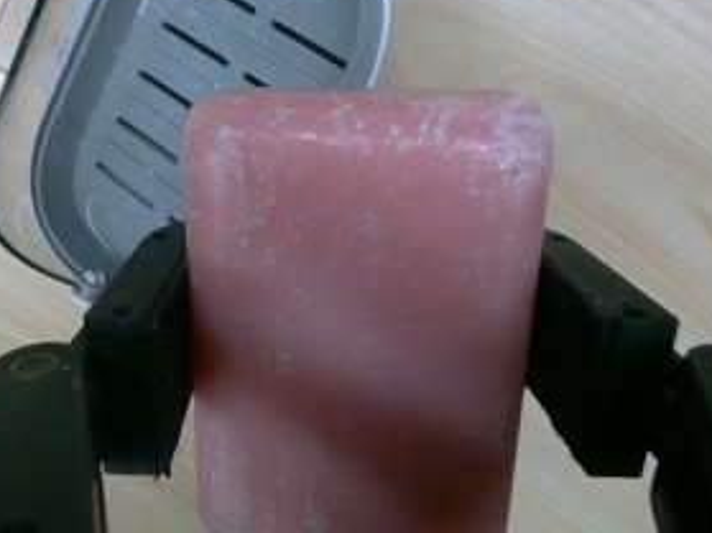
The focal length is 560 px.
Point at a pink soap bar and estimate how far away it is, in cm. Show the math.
Position in the image: (368, 192)
Opposite edges: (195, 311), (529, 311)
Size in pixels = 529 - 195 = 334 px
Actual size ≈ 4.6 cm
Depth = focal length · actual size / size in pixels = 560 · 4.6 / 334 = 7.7 cm
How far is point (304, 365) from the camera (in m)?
0.077
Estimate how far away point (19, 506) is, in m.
0.048
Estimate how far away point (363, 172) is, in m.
0.070
